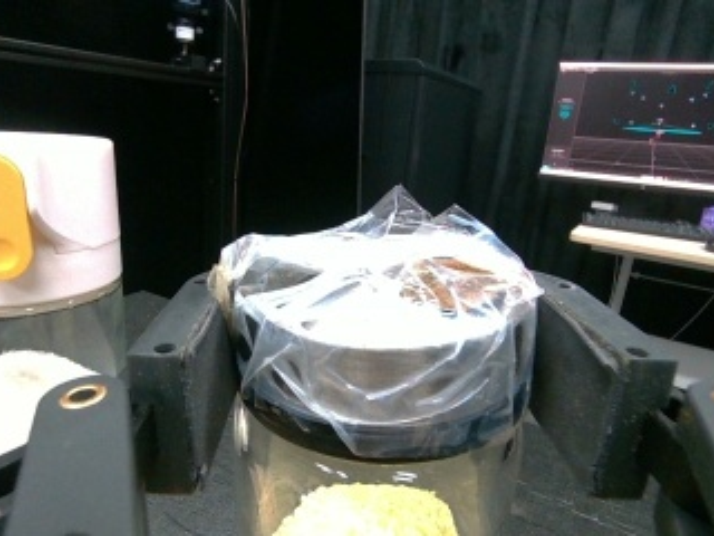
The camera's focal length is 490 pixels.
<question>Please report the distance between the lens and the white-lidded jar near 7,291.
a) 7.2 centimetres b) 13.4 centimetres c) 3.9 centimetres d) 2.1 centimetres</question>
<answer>b</answer>
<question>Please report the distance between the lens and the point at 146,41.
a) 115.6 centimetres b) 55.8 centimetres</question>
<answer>a</answer>
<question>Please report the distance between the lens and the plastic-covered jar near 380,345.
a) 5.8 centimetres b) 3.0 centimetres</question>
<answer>a</answer>
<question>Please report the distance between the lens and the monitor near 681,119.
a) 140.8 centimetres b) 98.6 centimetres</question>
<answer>a</answer>
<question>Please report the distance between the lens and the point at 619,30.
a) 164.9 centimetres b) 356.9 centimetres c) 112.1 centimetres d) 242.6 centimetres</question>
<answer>a</answer>
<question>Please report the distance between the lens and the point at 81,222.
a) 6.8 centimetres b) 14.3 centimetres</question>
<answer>b</answer>
